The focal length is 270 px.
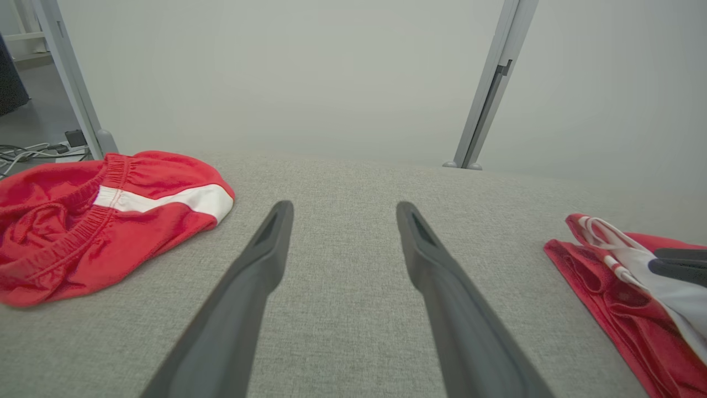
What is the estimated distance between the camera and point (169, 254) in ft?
0.76

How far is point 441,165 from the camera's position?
73.9cm

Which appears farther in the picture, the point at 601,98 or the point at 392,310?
the point at 601,98

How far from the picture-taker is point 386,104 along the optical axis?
0.65 metres

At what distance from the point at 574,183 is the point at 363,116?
1.475 feet

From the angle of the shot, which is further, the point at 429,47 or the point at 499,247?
the point at 429,47

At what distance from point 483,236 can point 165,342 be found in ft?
0.94

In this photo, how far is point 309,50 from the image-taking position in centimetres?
59.7

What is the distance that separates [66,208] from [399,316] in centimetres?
31.3

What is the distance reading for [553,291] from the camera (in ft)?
0.75

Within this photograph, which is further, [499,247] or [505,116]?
[505,116]

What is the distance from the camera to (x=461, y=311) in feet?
0.21

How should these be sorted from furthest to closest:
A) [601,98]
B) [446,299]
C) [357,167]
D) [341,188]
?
[601,98] > [357,167] > [341,188] > [446,299]

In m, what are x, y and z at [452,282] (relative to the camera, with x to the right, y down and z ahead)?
(0.026, 0.024, 0.070)

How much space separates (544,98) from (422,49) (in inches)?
12.71

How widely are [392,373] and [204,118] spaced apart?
738 mm

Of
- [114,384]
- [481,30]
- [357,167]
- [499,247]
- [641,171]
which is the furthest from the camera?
[641,171]

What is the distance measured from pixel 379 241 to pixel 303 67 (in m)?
0.51

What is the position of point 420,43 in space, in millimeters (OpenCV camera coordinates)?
(148, -324, 579)

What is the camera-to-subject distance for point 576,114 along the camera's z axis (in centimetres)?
64.2

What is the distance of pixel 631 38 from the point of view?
1.779 ft

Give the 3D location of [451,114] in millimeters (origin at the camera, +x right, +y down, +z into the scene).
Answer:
(244, -193, 661)

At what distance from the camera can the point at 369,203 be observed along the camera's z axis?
0.32 meters
